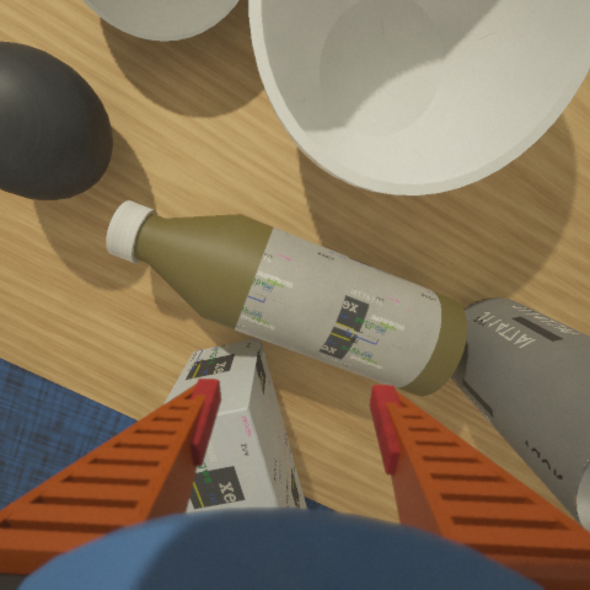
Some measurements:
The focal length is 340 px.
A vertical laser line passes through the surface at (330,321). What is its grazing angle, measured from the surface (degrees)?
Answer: 87
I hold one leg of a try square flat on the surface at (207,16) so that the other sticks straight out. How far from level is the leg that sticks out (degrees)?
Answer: 41
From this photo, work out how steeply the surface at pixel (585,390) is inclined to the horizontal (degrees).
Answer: 90
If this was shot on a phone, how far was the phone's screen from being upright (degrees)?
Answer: 73
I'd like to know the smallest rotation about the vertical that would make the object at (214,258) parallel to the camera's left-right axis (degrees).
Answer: 22
